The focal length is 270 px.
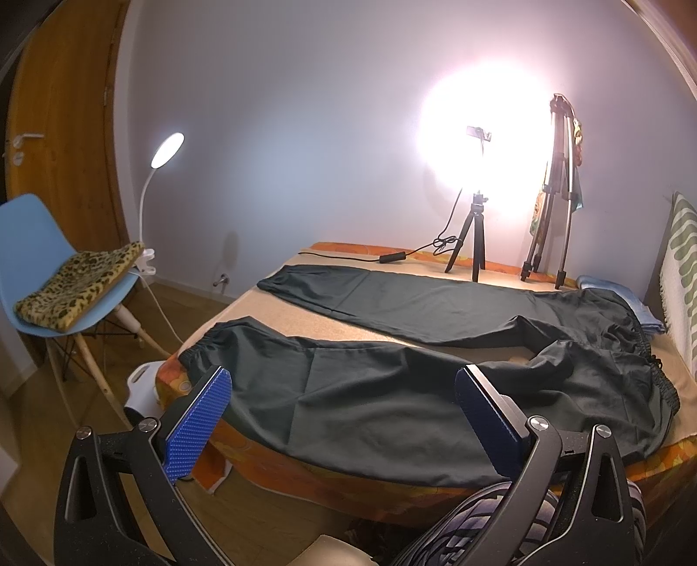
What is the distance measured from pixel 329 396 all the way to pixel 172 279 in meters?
1.346

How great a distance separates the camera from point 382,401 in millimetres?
288

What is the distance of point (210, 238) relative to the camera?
3.259 feet

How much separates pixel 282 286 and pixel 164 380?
298mm

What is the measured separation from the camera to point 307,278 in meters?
0.554

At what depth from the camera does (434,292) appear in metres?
0.505

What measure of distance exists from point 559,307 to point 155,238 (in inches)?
64.85

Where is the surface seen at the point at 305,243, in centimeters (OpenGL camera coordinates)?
(-12.5, 14.5, -84.9)

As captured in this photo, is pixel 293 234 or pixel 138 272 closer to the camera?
pixel 138 272

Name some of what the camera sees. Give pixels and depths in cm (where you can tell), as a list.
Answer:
- blue chair (31, 261)
- small tripod (477, 238): 53.1 cm
- leopard-print cushion (79, 283)
- bed (392, 488): 22.1 cm
- lit gooseneck lamp (168, 148): 43.1 cm
- taller folded tripod (557, 156): 38.9 cm

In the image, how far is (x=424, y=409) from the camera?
0.893 feet

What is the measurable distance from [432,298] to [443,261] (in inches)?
7.47

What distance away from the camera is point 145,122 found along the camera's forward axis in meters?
0.809

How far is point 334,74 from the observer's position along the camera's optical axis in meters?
0.543

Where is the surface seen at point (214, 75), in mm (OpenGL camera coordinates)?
(-449, 739, -627)

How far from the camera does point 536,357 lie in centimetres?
29.5

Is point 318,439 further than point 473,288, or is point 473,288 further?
point 473,288

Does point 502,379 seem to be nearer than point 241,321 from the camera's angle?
Yes
